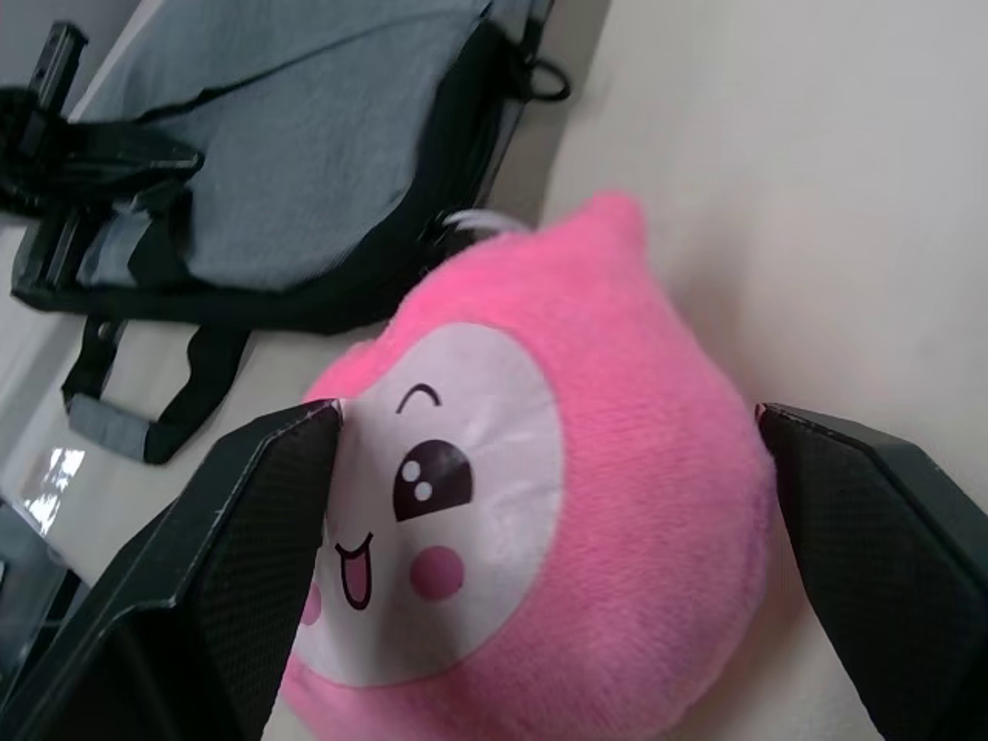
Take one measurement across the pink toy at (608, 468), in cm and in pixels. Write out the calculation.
Physical size ≈ 6.7 cm
Opposite edges: (335, 468), (772, 468)
Size in pixels = 772 - 335 = 437 px
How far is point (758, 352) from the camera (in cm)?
11.0
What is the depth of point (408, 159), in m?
0.157
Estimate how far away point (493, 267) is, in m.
0.103
